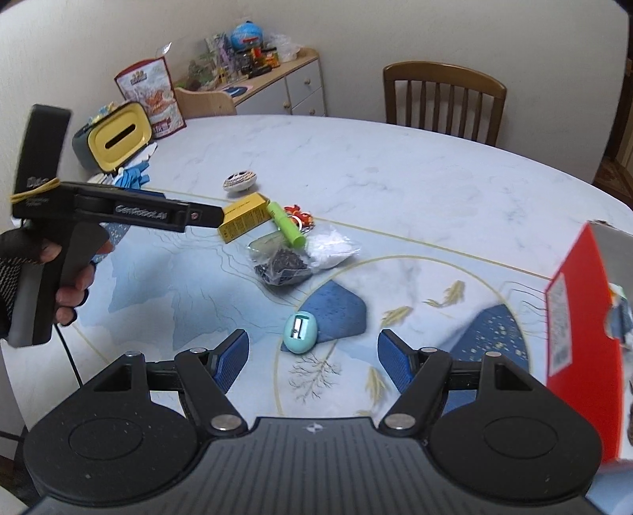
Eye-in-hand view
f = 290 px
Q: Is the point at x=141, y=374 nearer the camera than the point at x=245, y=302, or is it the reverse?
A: point at x=141, y=374
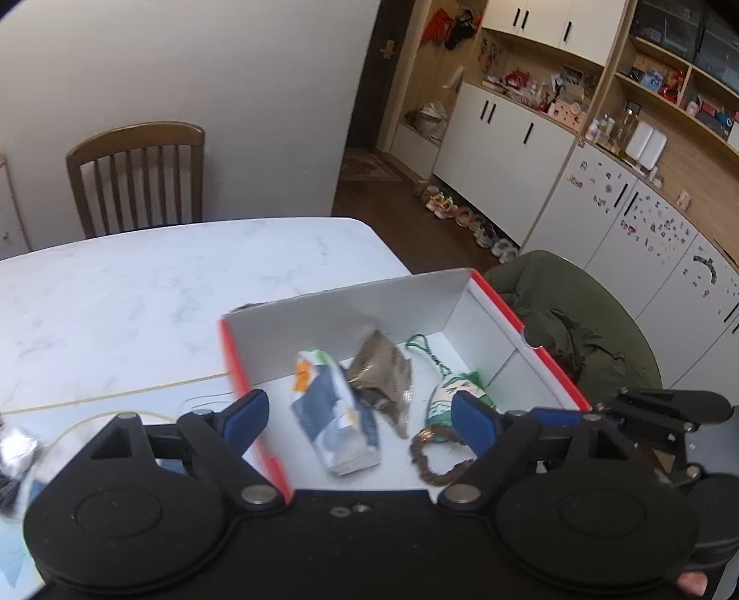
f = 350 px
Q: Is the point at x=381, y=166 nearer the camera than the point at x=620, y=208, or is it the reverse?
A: point at x=620, y=208
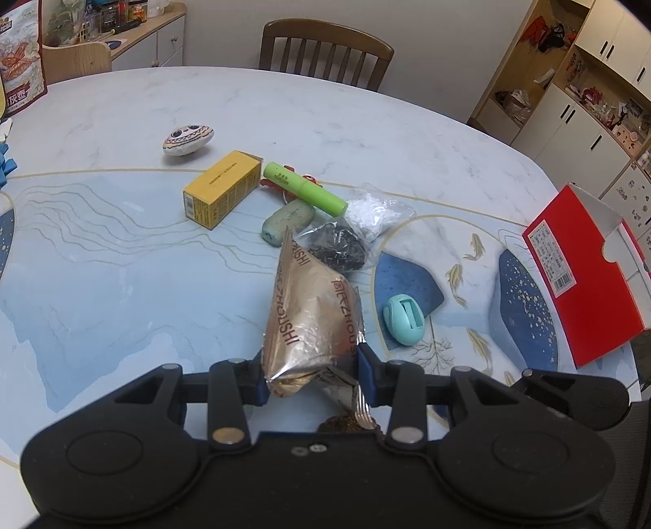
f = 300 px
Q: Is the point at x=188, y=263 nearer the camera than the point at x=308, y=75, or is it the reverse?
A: point at x=188, y=263
